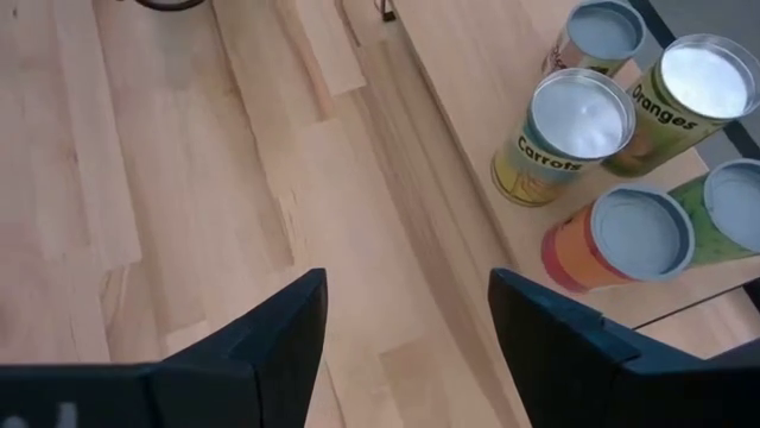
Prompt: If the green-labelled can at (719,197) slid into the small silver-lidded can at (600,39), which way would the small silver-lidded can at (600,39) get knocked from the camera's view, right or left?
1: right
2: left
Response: 2: left

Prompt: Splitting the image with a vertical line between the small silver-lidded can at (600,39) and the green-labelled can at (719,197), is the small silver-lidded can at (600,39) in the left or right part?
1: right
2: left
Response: 2: left

